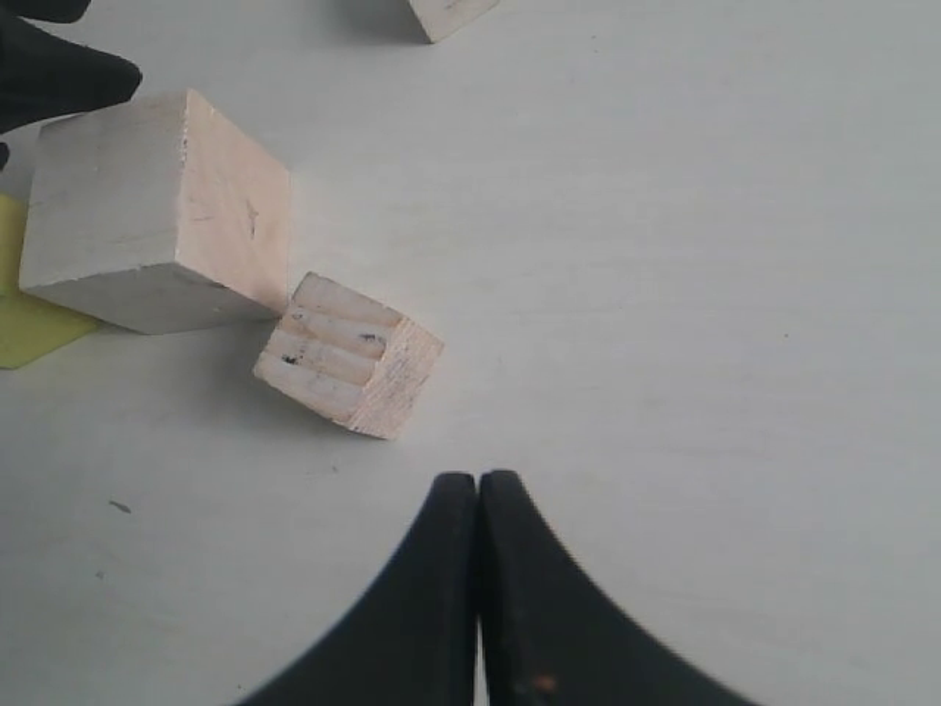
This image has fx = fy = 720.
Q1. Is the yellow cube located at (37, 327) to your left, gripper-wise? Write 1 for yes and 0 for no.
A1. 1

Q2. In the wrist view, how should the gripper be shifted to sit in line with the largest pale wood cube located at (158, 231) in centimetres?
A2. 12.3 cm to the left and 0.7 cm up, then it's aligned.

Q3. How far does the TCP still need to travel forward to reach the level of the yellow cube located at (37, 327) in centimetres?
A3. I'd say 25.4 cm.

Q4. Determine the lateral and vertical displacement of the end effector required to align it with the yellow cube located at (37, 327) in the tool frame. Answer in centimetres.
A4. To center the yellow cube located at (37, 327) on the tool axis, the gripper moves 22.0 cm to the left and 5.9 cm down.

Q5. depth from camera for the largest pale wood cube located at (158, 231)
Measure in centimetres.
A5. Somewhere near 29.0 cm.

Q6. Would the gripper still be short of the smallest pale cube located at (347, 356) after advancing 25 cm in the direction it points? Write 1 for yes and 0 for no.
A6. 0

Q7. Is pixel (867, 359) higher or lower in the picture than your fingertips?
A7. In the picture, pixel (867, 359) appears higher than the fingertips.

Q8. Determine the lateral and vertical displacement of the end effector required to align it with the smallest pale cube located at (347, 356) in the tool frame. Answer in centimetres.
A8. To center the smallest pale cube located at (347, 356) on the tool axis, the gripper moves 4.7 cm to the left and 3.8 cm down.

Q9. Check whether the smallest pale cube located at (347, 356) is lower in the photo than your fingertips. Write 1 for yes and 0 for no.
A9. 0.

